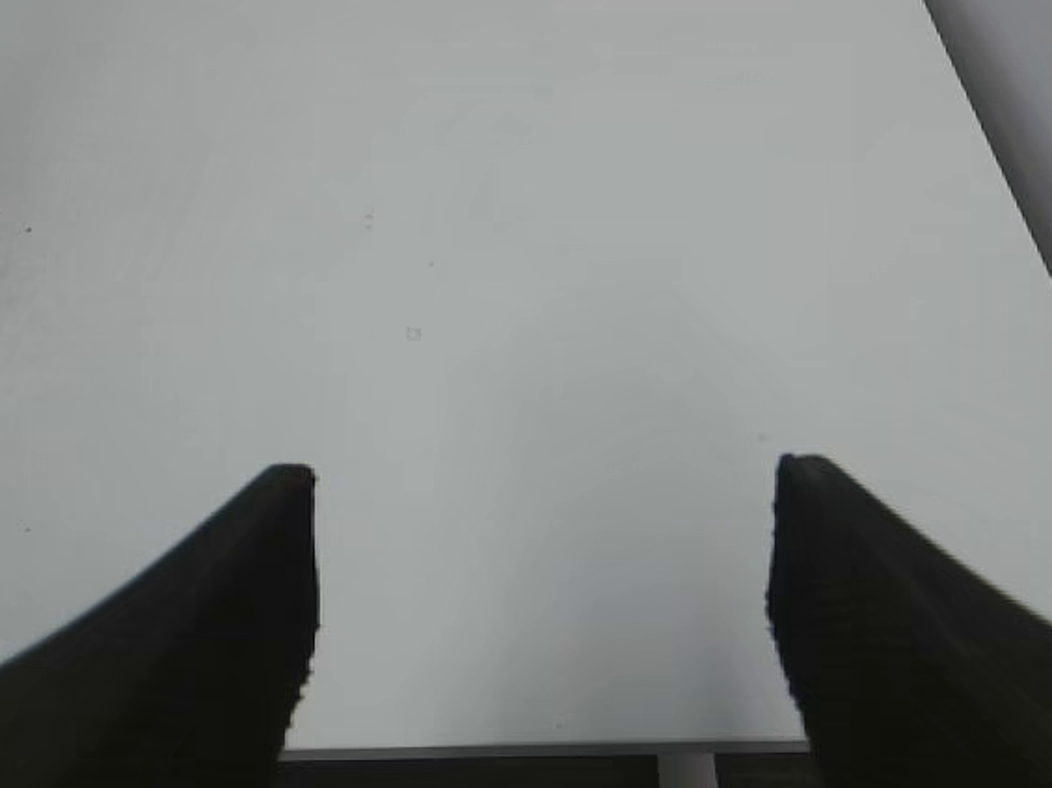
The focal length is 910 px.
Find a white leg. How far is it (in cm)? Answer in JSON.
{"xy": [687, 787], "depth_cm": 35.8}
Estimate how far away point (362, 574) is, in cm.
37.5
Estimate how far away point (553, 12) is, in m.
0.625
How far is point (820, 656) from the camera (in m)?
0.103
